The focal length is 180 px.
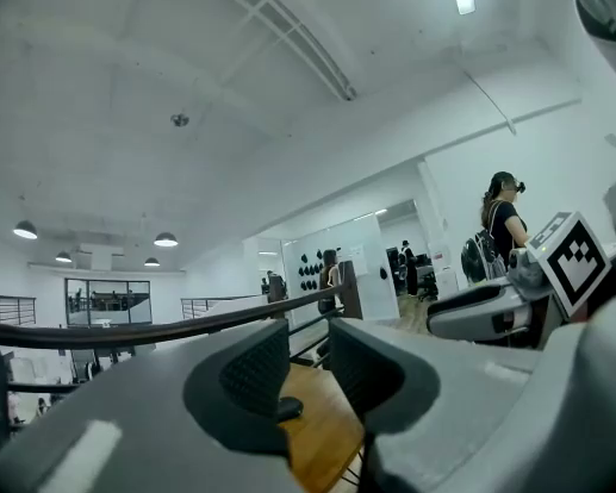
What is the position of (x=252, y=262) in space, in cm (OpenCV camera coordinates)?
(-123.8, 36.7, 389.2)

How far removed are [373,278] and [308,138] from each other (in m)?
3.080

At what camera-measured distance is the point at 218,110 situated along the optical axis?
195.3 centimetres

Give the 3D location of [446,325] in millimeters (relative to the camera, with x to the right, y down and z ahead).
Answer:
(139, 83, 150)

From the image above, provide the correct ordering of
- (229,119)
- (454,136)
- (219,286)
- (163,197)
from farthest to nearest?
(219,286)
(163,197)
(229,119)
(454,136)

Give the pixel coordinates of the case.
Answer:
(286, 410)

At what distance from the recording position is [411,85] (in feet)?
5.147

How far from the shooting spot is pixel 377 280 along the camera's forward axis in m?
3.794

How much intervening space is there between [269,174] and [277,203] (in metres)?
0.561

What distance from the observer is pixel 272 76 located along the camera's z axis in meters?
1.678

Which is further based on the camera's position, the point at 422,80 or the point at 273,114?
the point at 273,114

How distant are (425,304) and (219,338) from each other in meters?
4.978

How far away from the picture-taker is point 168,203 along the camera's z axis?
3359 mm

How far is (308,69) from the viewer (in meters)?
1.641

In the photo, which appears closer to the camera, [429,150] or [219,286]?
[429,150]

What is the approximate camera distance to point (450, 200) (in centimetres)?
148.9

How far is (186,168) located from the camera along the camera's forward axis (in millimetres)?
2748

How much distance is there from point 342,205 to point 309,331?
2.971 metres
